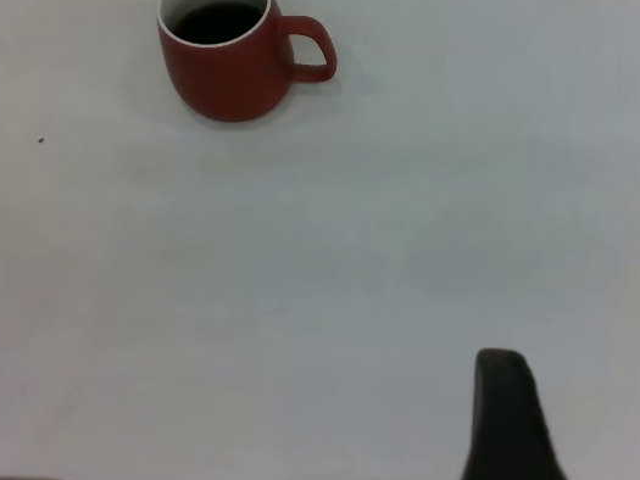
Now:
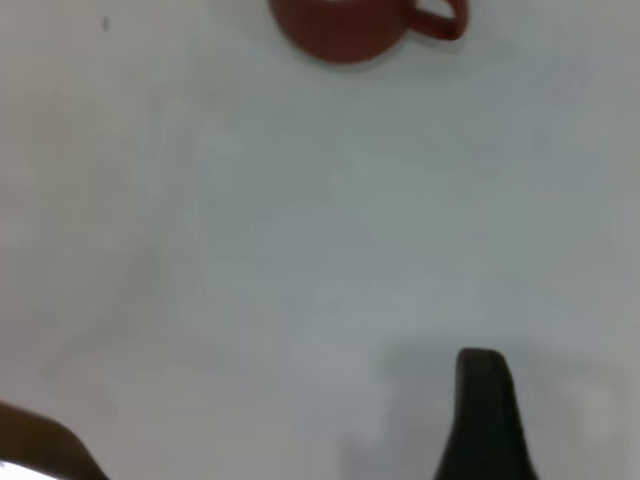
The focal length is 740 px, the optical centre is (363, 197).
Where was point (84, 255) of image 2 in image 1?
[49, 326]
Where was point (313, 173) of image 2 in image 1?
[241, 210]
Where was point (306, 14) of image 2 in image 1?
[202, 68]
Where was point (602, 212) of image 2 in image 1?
[489, 180]
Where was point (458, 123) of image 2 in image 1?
[353, 144]
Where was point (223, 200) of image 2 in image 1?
[167, 250]
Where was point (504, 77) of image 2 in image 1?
[379, 103]
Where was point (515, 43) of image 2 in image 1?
[381, 78]
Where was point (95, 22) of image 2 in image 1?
[28, 142]
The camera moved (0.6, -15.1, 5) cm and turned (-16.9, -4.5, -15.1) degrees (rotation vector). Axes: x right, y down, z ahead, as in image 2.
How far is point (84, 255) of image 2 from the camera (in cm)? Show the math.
In image 1: (49, 326)
Lens distortion: small
With the camera's turn undone = (49, 326) rotated by (16.9, 4.5, 15.1) degrees = (119, 31)
Shift in y = 31 - 255 = -224 px
Pixels from centre = 31 - 197 = -166 px
Depth = (focal length * move down - pixels from centre * move ahead) / shift = (740 * (-15.1) - (-166) * 5) / (-224) = (-11174 - (-830)) / (-224) = -10344 / (-224) = 46.2 cm
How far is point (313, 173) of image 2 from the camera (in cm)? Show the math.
In image 1: (241, 210)
Lens distortion: small
With the camera's turn undone = (241, 210) rotated by (16.9, 4.5, 15.1) degrees = (326, -37)
Shift in y = -37 - 173 = -210 px
Pixels from centre = -37 - 197 = -234 px
Depth = (focal length * move down - pixels from centre * move ahead) / shift = (740 * (-15.1) - (-234) * 5) / (-210) = (-11174 - (-1170)) / (-210) = -10004 / (-210) = 47.6 cm
